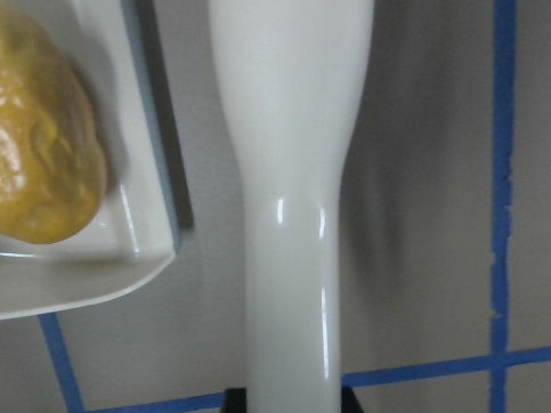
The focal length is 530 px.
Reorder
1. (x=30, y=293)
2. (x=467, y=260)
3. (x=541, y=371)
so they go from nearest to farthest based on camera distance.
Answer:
(x=30, y=293)
(x=467, y=260)
(x=541, y=371)

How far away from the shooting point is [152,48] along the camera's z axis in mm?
238

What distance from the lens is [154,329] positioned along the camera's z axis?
27.9 centimetres

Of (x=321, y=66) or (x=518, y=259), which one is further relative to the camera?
(x=518, y=259)

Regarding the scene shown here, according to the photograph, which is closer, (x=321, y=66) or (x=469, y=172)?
(x=321, y=66)

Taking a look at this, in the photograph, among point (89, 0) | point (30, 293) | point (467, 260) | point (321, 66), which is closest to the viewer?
point (321, 66)

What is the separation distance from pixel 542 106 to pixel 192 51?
6.53 inches

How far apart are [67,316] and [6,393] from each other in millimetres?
62

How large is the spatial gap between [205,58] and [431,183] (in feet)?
0.41

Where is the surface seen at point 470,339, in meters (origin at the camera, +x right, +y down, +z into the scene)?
(0.107, 0.073, 0.292)

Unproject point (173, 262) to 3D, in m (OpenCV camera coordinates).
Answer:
(-0.052, 0.029, 0.268)

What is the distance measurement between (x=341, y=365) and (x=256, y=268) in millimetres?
182

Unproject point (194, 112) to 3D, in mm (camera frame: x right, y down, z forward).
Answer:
(-38, -44, 247)

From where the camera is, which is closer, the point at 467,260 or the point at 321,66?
the point at 321,66

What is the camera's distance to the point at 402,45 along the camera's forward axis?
244 millimetres

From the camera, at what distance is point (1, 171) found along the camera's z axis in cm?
18.5

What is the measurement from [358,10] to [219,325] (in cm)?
19.5

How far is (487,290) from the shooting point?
28.3 centimetres

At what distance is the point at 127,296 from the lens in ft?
0.90

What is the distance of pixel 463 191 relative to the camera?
0.872 feet

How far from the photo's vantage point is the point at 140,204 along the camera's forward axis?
255 mm

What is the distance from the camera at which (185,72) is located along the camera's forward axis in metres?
0.24

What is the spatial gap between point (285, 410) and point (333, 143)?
66 millimetres
